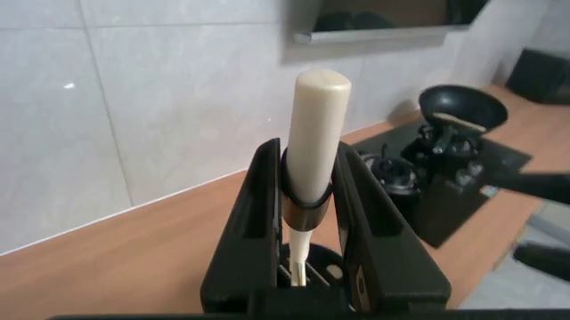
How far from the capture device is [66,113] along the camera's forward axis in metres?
0.494

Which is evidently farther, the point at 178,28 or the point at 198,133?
the point at 198,133

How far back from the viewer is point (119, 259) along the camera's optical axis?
0.543 meters

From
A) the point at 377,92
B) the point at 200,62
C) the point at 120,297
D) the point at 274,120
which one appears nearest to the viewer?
the point at 120,297

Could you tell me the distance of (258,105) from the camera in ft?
2.521

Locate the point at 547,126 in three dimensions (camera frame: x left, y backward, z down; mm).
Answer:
(-1160, -1239, -166)

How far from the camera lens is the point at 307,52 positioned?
0.783 meters

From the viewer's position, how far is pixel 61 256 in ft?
1.748

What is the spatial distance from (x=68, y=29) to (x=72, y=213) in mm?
363

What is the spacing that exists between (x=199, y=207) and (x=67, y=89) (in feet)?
1.158

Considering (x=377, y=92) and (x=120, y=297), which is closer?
(x=120, y=297)

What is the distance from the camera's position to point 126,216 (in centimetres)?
63.8

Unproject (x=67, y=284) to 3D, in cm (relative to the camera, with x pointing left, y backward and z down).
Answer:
(37.3, -48.9, 20.8)

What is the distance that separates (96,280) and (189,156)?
31.9 centimetres

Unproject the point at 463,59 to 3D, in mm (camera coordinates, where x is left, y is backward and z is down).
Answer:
(-862, -1356, -505)

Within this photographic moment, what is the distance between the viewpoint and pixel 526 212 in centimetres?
79.1

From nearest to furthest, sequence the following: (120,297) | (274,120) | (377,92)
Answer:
(120,297) < (274,120) < (377,92)

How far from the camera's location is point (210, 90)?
2.144ft

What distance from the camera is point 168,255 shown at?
0.563 meters

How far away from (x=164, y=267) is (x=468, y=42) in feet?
4.949

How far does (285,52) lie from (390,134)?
0.590 m

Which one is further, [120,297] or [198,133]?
[198,133]

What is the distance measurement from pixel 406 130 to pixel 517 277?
933 millimetres
